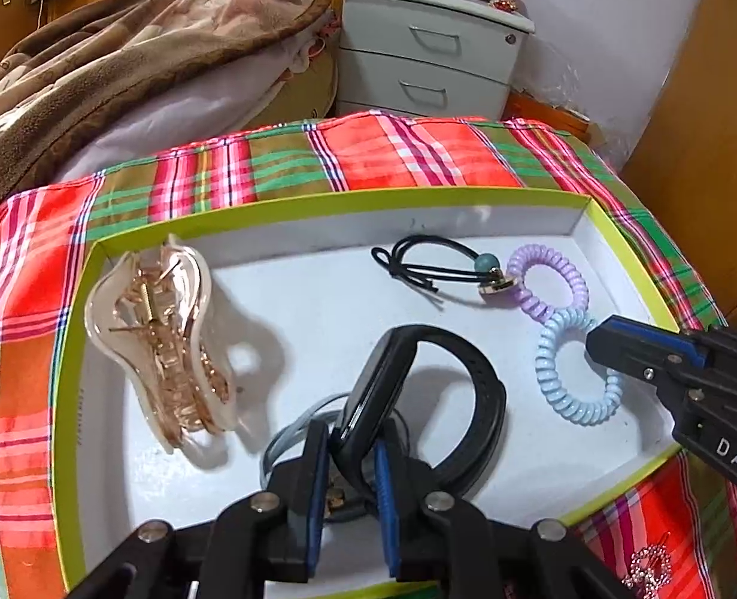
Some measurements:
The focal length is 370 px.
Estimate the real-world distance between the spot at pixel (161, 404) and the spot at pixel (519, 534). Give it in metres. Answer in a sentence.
As the crow flies, the spot at pixel (161, 404) to the spot at pixel (519, 534) is 0.106 meters.

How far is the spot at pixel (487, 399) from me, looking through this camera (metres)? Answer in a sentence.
The scene depth at the spot at pixel (487, 399) is 0.125 meters.

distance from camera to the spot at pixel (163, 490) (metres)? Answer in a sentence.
The distance from the camera to the spot at pixel (163, 490) is 0.107 meters.

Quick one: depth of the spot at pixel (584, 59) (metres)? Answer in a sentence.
The distance from the camera to the spot at pixel (584, 59) is 0.861 meters.

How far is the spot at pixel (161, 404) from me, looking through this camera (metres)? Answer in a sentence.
Looking through the camera, the spot at pixel (161, 404) is about 0.097 meters away.

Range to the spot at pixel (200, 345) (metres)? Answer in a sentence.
Seen from the camera, the spot at pixel (200, 345) lies at a depth of 0.107 meters.

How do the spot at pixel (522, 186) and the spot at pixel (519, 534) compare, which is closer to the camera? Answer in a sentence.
Of the spot at pixel (519, 534) and the spot at pixel (522, 186), the one nearer the lens is the spot at pixel (519, 534).

